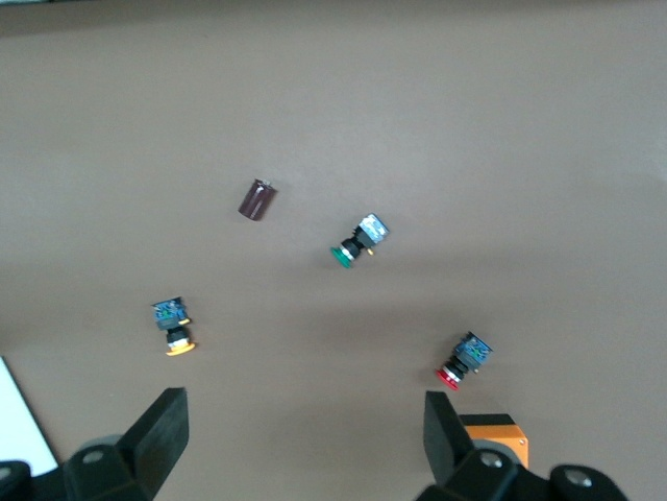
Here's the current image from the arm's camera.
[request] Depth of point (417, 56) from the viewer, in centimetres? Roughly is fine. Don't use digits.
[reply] Fifty-three centimetres
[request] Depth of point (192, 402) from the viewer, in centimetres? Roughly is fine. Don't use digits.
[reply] Sixty-one centimetres
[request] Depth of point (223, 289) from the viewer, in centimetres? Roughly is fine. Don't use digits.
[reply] Fifty-nine centimetres
